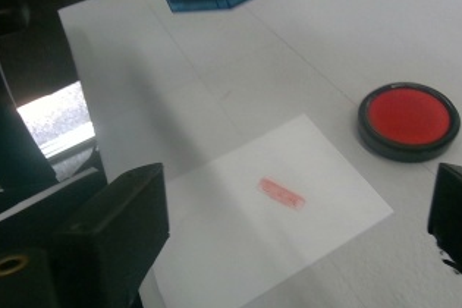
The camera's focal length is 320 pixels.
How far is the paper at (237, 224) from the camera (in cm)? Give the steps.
True span ≈ 14.6 cm
Endpoints: (155, 275), (344, 159)
Span in pixels = √((344 - 155)² + (275 - 159)²) = 222 px
Depth = focal length × true span / span in pixels = 320 × 14.6 / 222 = 21.0 cm
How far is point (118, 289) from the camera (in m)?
0.07
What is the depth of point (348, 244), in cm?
19.2
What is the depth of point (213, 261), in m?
0.20
